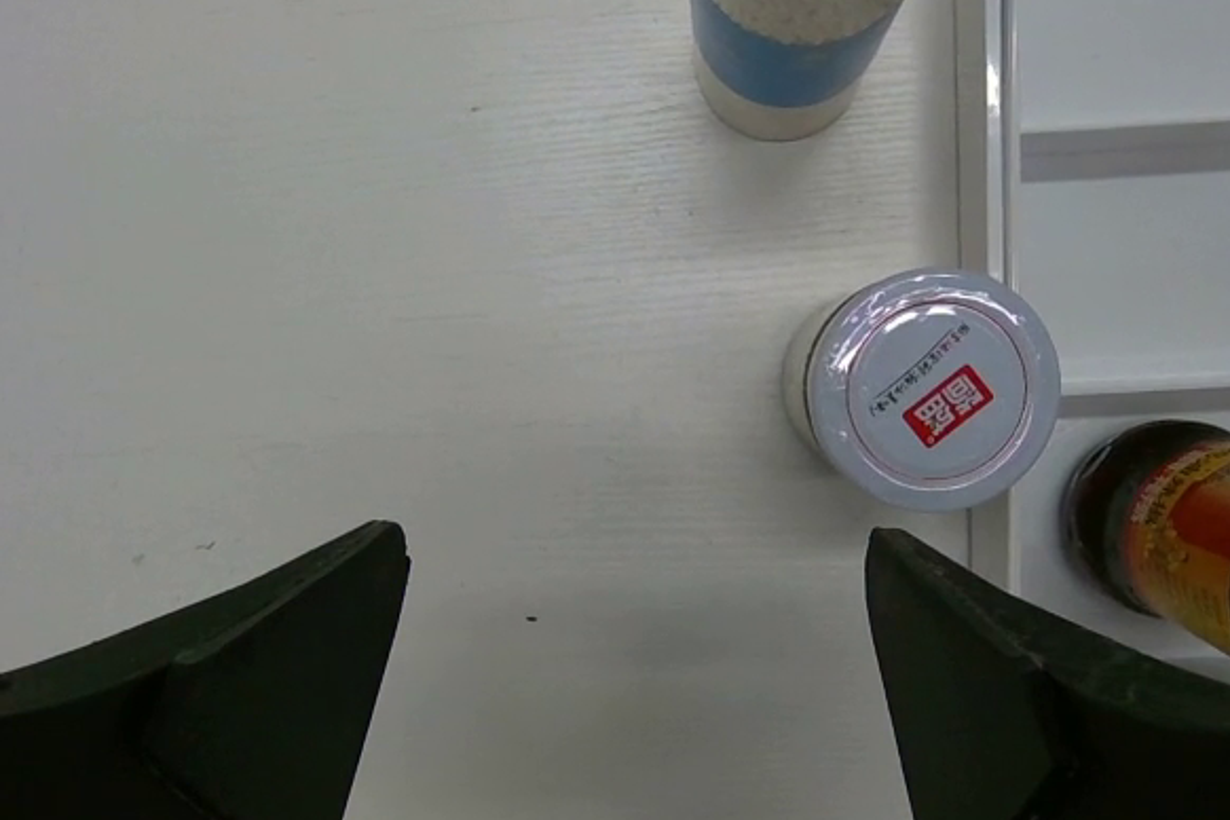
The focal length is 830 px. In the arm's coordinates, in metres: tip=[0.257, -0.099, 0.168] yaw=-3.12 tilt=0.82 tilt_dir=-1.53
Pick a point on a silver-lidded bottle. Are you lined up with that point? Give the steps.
Silver-lidded bottle: at (791, 11)
Going straight down, the gripper lands at: (660, 469)
Gap right in the picture ≈ 0.033 m
Gap up in the picture ≈ 0.111 m
Picture right, in the arm's axes = (cos(yaw), sin(yaw)) = (cos(-3.12), sin(-3.12)) = (-1.000, -0.022)
Picture up, in the arm's axes = (-sin(yaw), cos(yaw)) = (0.022, -1.000)
Move = gap right · picture right + gap up · picture up = 0.033 · (-1.000, -0.022) + 0.111 · (0.022, -1.000) = (-0.031, -0.112) m
Target = tip + move = (0.257, -0.099) + (-0.031, -0.112) = (0.226, -0.211) m
Length of the move = √((-0.031)² + (-0.112)²) = 0.116 m
Lined up (within 0.02 m)? 0.116 ≥ 0.02, so no
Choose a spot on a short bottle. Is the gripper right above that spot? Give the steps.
Short bottle: at (1218, 533)
Going straight down, the gripper lands at: (660, 469)
Gap right in the picture ≈ 0.142 m
Gap up in the picture ≈ -0.008 m
Picture right, in the arm's axes = (cos(yaw), sin(yaw)) = (cos(-3.12), sin(-3.12)) = (-1.000, -0.022)
Picture up, in the arm's axes = (-sin(yaw), cos(yaw)) = (0.022, -1.000)
Move = gap right · picture right + gap up · picture up = 0.142 · (-1.000, -0.022) + (-0.008) · (0.022, -1.000) = (-0.142, 0.005) m
Target = tip + move = (0.257, -0.099) + (-0.142, 0.005) = (0.115, -0.094) m
Length of the move = √((-0.142)² + 0.005²) = 0.142 m
Lined up (within 0.02 m)? 0.142 ≥ 0.02, so no
